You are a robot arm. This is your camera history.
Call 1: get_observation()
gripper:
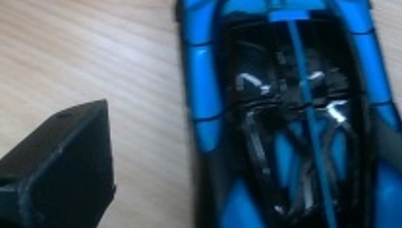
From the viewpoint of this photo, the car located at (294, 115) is 11.4 cm away.
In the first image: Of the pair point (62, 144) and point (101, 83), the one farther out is point (101, 83).
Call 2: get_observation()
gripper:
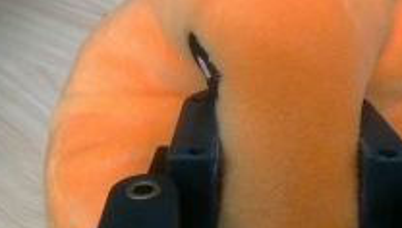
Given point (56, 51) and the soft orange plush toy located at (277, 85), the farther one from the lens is point (56, 51).
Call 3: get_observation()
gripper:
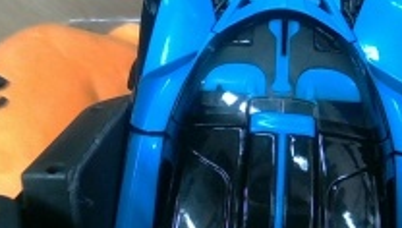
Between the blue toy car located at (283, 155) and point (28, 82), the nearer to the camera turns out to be the blue toy car located at (283, 155).
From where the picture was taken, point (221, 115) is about 8.1 cm away.
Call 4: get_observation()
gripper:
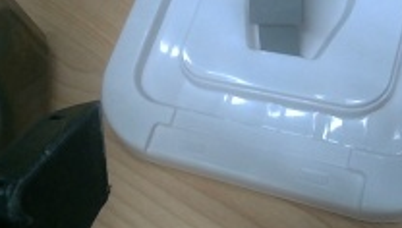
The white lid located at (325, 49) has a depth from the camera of 18.2 cm.
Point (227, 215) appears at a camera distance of 17.6 cm.
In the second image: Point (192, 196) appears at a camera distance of 7.4 cm.
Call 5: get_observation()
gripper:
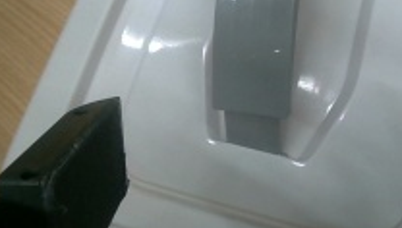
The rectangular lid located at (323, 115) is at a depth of 13.4 cm.
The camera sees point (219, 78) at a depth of 12.5 cm.
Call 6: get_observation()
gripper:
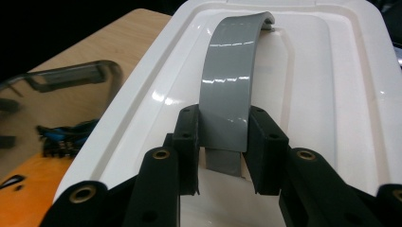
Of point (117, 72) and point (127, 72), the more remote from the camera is point (127, 72).
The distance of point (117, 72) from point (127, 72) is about 19.0 cm.
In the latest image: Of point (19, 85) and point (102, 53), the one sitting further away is point (102, 53).
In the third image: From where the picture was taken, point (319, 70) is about 8.0 cm away.
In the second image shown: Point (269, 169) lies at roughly 7.5 cm from the camera.
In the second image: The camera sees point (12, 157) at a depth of 23.3 cm.
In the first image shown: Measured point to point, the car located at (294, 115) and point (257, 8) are 3.7 cm apart.
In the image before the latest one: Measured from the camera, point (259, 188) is 13.1 cm away.
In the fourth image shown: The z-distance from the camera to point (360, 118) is 16.7 cm.
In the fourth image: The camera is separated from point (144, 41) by 21.2 cm.
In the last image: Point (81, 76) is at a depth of 27.2 cm.
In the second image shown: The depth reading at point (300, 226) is 7.3 cm.
